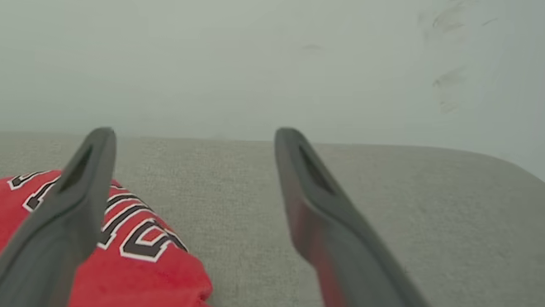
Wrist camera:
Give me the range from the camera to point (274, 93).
Estimated at 26.1 in.
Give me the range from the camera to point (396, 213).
Estimated at 15.0 in.
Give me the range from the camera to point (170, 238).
Estimated at 9.5 in.
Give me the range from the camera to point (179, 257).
Estimated at 9.0 in.
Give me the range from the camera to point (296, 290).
Estimated at 11.3 in.
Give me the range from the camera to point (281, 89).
Estimated at 26.0 in.
